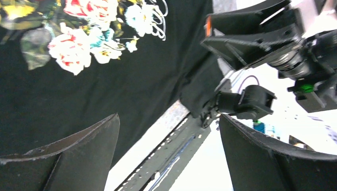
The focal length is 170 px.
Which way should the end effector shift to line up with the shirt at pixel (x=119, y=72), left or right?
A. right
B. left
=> B. left
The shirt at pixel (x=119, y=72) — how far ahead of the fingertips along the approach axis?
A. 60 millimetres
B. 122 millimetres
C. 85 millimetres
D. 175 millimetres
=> B. 122 millimetres
